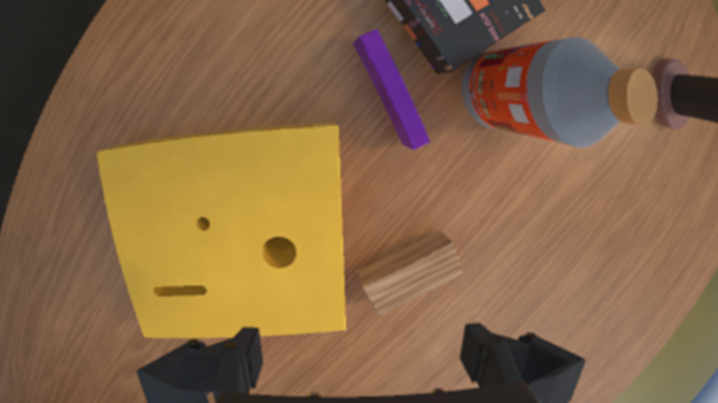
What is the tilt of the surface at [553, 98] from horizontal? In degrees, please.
55°
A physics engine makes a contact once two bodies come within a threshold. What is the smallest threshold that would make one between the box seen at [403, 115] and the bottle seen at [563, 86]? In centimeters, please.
5 cm
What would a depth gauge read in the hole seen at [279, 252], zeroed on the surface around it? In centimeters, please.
4 cm
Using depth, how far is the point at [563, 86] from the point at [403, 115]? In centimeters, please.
11 cm
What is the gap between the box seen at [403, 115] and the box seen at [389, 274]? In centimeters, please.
9 cm
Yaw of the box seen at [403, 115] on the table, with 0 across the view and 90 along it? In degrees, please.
64°
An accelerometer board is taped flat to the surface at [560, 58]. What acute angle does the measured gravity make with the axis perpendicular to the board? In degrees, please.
56°
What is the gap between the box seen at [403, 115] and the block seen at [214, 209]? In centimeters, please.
4 cm
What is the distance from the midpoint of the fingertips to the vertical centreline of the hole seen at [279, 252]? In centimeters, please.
4 cm
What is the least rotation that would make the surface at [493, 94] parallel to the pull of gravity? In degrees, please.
0°
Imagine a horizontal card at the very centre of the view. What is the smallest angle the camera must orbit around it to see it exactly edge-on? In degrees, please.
72°
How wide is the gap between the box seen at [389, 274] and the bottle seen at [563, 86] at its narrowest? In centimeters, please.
10 cm
